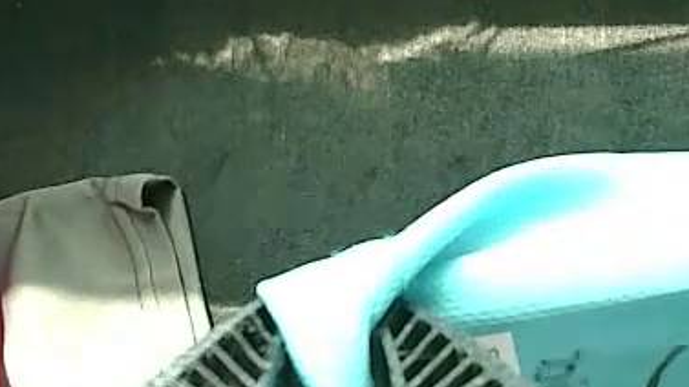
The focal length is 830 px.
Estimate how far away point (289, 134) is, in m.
0.340
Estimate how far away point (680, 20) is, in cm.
34.4
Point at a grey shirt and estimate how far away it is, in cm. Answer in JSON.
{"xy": [88, 291], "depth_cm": 31.0}
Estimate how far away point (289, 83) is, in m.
0.345
